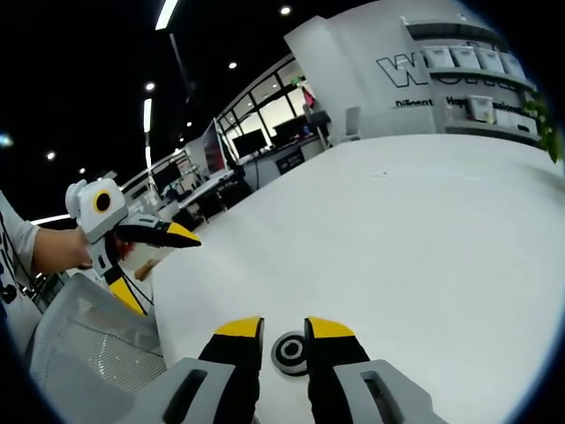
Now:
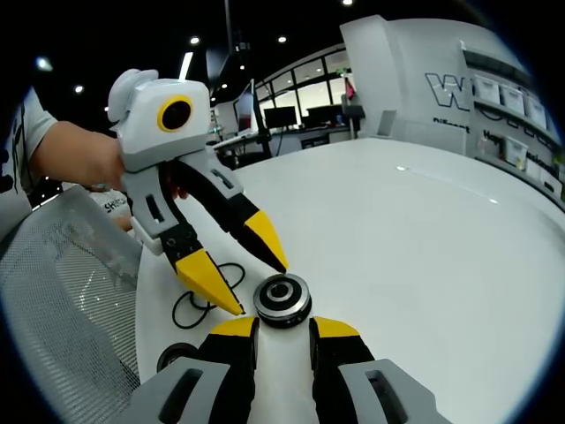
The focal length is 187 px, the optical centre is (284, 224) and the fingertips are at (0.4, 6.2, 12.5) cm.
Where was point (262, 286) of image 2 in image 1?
[277, 345]
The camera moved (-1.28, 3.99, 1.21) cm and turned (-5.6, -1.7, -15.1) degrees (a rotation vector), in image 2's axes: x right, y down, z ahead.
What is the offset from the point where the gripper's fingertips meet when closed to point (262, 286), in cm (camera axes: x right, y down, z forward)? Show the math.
In image 1: (277, 345)
Lens distortion: too large to triangulate
Estimated depth ≈ 13.7 cm
Right of the camera ≈ -1.7 cm
Down from the camera ≈ 4.7 cm
Offset = (right, down, depth) - fingertips = (-1.7, 4.7, 13.7) - (0.4, 6.2, 12.5) = (-2.1, -1.5, 1.2) cm
Between the fingers? maybe
